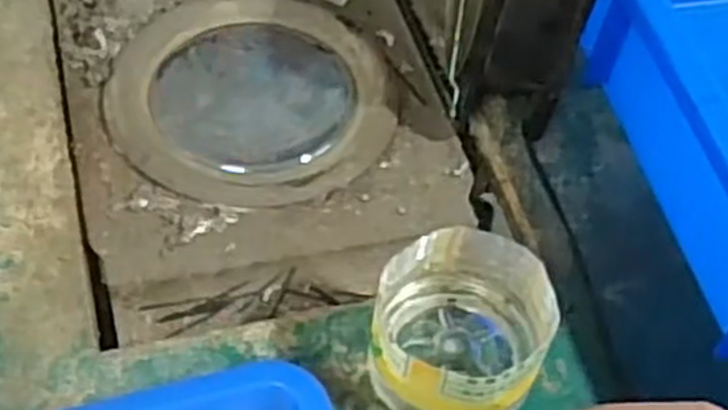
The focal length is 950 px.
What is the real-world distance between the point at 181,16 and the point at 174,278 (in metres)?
0.148

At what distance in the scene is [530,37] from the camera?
0.393 metres

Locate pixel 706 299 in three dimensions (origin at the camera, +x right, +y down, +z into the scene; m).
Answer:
(0.137, 0.039, 0.399)

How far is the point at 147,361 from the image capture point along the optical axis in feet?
1.203

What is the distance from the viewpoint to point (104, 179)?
1.368 feet

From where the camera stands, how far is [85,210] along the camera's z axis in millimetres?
406

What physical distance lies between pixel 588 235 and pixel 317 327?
0.411 ft

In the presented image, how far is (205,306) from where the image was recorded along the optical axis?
0.402 meters

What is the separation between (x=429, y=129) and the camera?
0.453 metres

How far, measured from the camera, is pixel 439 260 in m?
0.369

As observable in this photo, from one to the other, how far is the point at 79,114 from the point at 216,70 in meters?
0.069

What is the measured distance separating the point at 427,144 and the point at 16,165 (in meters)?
0.188

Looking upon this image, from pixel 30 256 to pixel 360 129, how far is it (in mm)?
159

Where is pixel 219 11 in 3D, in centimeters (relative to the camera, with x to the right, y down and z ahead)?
(-7.4, -9.7, 48.1)

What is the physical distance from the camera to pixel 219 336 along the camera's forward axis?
0.375m

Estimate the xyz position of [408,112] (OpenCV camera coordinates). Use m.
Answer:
(0.020, -0.043, 0.458)

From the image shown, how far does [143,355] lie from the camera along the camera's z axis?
0.368 metres
